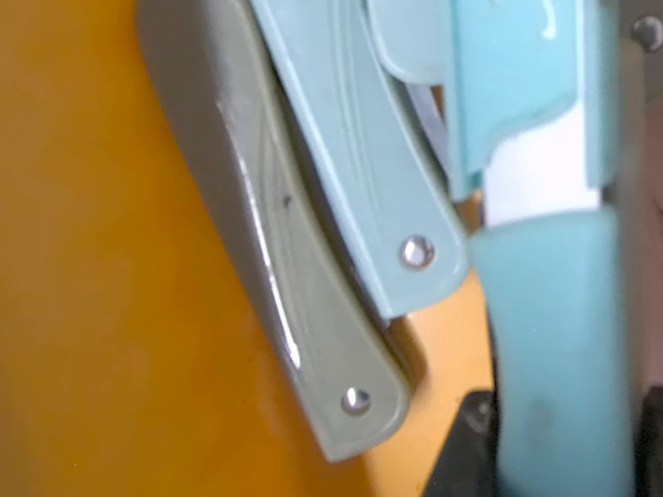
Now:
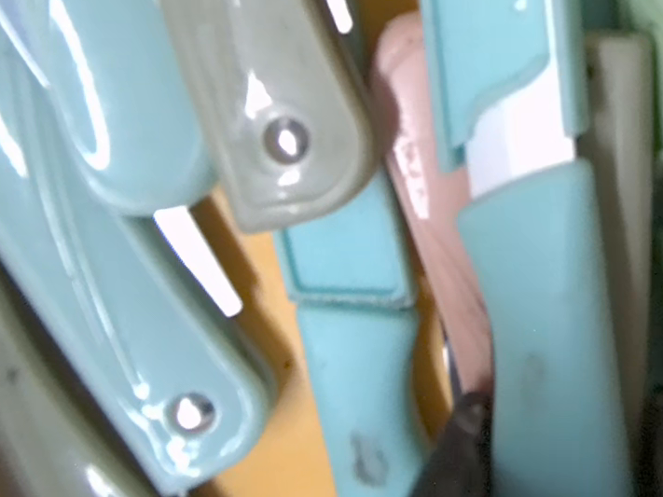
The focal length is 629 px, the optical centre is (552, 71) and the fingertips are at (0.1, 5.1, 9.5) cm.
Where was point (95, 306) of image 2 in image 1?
[358, 153]
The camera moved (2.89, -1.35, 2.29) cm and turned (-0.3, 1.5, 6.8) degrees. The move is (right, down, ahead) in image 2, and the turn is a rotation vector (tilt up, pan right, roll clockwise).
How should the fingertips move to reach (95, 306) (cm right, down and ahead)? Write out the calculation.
Match in image 1: (358, 153)
Lens distortion: small
Without the rotation = (358, 153) rotated by (0.3, -1.5, -6.8) degrees = (351, 174)
Shift in x = 351 - 95 = 256 px
Pixels from centre = 351 - 552 = -201 px
Depth = (focal length * move right - pixels from centre * move ahead) / shift = (629 * 2.89 - (-201) * 2.29) / 256 = (1817.81 - (-460.29)) / 256 = 2278.1 / 256 = 8.9 cm
Right of the camera ~ -6.5 cm
Down from the camera ~ 3.1 cm
Offset = (right, down, depth) - fingertips = (-6.5, 3.1, 8.9) - (0.1, 5.1, 9.5) = (-6.6, -2.0, -0.6) cm
Between the fingers? no
